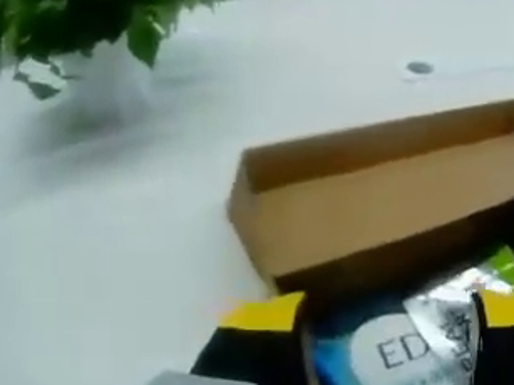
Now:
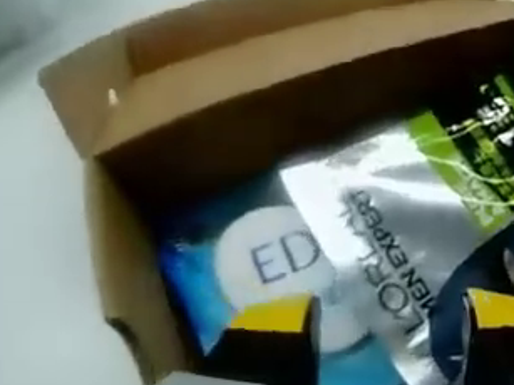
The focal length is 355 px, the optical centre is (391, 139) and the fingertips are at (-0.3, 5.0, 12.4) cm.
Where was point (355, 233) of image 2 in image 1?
[454, 337]
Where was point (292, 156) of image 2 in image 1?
[405, 277]
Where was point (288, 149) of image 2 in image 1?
[405, 275]
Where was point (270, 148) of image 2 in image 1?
[390, 271]
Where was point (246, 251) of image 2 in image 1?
[374, 345]
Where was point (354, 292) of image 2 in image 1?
[453, 375]
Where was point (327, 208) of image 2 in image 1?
[433, 319]
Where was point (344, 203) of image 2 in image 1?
[445, 317]
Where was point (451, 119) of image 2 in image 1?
out of view
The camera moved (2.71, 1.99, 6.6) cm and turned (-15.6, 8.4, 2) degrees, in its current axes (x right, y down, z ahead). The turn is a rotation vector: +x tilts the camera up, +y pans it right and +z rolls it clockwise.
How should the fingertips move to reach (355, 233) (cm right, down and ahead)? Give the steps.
Match in image 1: (454, 337)
Lens distortion: too large to triangulate
Estimated depth ~ 15.1 cm
Right of the camera = (x - centre x) * depth / focal length = (355 - 391) * 15.1 / 355 = -1.5 cm
Down from the camera = (y - centre y) * depth / focal length = (233 - 139) * 15.1 / 355 = 4.0 cm
Offset = (right, down, depth) - fingertips = (-1.5, 4.0, 15.1) - (-0.3, 5.0, 12.4) = (-1.2, -1.0, 2.7) cm
Between the fingers? no
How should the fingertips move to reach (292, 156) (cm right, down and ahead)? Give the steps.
Match in image 1: (405, 277)
Lens distortion: too large to triangulate
Estimated depth ~ 16.1 cm
Right of the camera = (x - centre x) * depth / focal length = (292 - 391) * 16.1 / 355 = -4.5 cm
Down from the camera = (y - centre y) * depth / focal length = (156 - 139) * 16.1 / 355 = 0.8 cm
Offset = (right, down, depth) - fingertips = (-4.5, 0.8, 16.1) - (-0.3, 5.0, 12.4) = (-4.2, -4.2, 3.7) cm
Between the fingers? no
